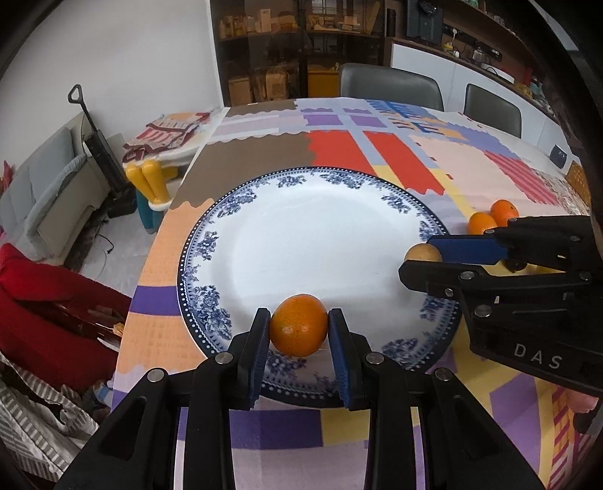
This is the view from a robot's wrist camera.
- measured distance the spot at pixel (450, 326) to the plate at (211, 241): 18.3 centimetres.
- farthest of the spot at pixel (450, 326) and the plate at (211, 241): The plate at (211, 241).
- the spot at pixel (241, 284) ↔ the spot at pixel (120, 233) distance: 166.3 centimetres.
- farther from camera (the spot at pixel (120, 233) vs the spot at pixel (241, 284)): The spot at pixel (120, 233).
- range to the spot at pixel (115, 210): 135.1 centimetres.
